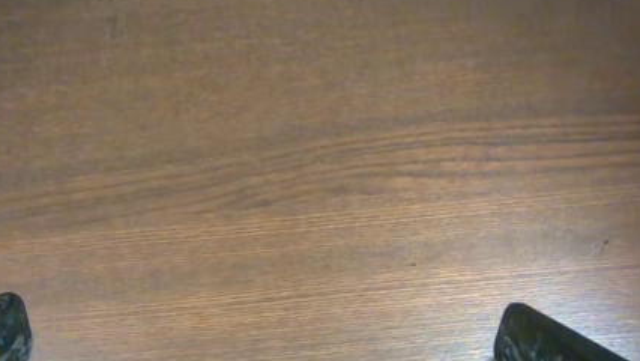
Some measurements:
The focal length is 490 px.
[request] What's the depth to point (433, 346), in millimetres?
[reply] I'd estimate 333 mm.
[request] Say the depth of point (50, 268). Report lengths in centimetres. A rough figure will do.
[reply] It's roughly 31 cm from the lens.
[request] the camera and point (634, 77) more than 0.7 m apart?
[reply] No.
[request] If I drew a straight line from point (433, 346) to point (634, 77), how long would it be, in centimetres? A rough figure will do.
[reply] Around 24 cm.
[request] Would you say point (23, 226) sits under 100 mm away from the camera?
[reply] No.
